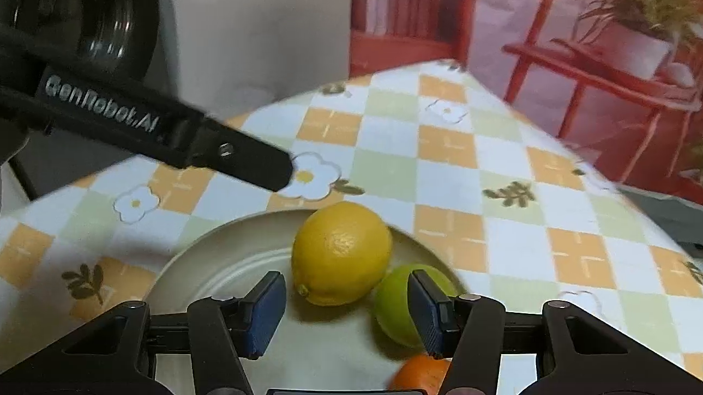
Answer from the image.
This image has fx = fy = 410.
Once the picture is rotated 180 degrees, which would have the larger top-origin y pixel value, the orange fruit located at (418, 375) or the lemon?
Options: the lemon | the orange fruit

the lemon

Turn the image upside down: which of the lemon or the orange fruit located at (418, 375) would now appear lower?
Options: the orange fruit | the lemon

the lemon

After a horizontal flip (left swapped with right), which half of the image would the part of the washing machine located at (88, 4) be in, right or left?
Options: left | right

right

Which half of the photo, left or right, would you crop off to get rid of the part of the washing machine located at (88, 4)?
Options: right | left

left

